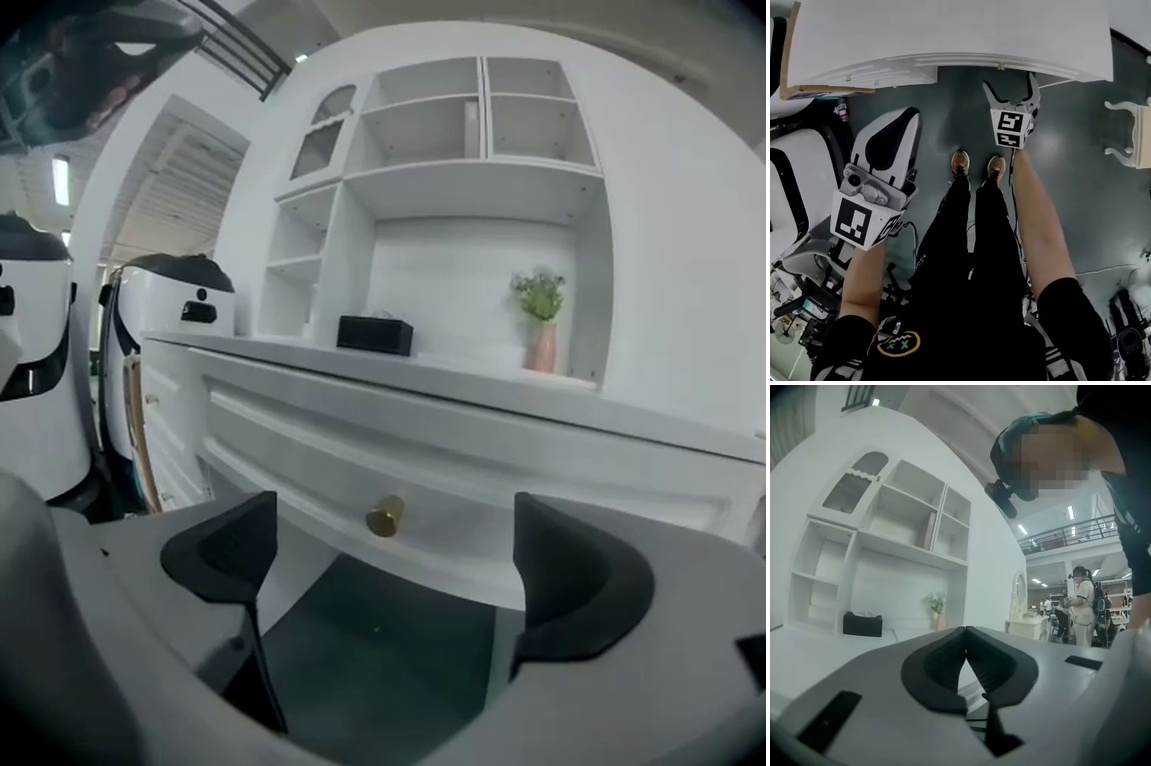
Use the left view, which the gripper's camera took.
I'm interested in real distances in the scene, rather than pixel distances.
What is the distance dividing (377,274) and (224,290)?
2.302ft

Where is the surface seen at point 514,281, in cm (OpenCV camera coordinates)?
(34.9, -27.5, 52.3)

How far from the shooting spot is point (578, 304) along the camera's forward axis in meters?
0.480

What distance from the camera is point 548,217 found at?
490mm

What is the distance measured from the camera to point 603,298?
0.345m

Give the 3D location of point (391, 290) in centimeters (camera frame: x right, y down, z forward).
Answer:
(2.6, -31.8, 74.8)

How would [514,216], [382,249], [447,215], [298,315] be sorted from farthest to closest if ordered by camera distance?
[298,315] > [382,249] > [447,215] > [514,216]

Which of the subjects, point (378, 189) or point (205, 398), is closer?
point (205, 398)

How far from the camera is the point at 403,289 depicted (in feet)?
2.394

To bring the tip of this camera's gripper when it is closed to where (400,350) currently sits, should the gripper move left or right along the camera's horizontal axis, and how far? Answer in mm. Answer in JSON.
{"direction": "right", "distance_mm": 46}

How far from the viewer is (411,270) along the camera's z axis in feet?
2.342

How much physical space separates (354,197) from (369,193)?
49 mm

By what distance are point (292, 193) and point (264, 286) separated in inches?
12.81

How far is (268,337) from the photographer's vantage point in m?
0.709

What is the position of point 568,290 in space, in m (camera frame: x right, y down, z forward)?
(0.535, -0.273, 0.513)

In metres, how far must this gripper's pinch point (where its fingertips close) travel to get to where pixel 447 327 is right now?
0.646

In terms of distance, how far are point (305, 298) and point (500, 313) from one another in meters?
0.717

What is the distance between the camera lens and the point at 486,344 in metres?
0.626

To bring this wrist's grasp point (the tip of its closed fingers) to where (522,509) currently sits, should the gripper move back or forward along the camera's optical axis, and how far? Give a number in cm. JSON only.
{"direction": "back", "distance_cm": 3.6}

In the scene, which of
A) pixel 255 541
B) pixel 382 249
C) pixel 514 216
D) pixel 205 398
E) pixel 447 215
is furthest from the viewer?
pixel 382 249

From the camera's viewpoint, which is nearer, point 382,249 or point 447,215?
point 447,215

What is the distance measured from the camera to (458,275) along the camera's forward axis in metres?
0.651

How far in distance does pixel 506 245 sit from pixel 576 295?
260 millimetres

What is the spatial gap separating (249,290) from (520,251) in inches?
48.27

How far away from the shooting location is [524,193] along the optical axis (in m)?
0.432

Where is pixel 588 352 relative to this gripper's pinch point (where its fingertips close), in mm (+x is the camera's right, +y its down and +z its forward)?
(475, -127, 299)

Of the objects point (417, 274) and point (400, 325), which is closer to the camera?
point (400, 325)
